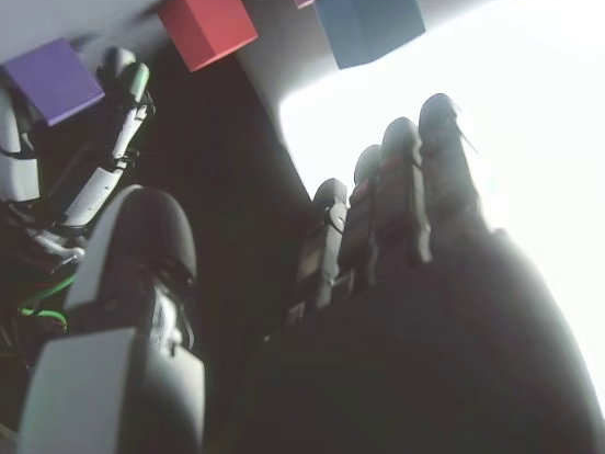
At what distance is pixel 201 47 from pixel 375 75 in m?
0.242

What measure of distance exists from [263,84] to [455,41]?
1.154ft

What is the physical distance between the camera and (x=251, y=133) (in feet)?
2.661

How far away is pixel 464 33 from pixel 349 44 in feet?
0.751

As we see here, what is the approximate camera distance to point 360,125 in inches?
22.88

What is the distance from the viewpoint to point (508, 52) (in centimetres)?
39.7

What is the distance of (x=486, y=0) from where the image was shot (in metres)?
0.385

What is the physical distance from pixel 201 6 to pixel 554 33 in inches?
14.27

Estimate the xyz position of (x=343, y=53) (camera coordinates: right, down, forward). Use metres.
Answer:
(0.032, -0.134, 0.284)

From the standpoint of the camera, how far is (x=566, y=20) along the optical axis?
0.346 metres

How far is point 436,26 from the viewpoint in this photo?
0.434 metres

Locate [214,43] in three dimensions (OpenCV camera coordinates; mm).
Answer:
(-89, -188, 392)

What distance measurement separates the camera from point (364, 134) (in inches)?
22.97

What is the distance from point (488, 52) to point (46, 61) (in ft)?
1.430

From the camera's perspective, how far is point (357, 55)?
27.3 centimetres

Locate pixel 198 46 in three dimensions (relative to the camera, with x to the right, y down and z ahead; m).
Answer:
(-0.107, -0.189, 0.402)

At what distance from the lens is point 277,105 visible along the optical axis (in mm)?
679

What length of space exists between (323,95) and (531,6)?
310mm
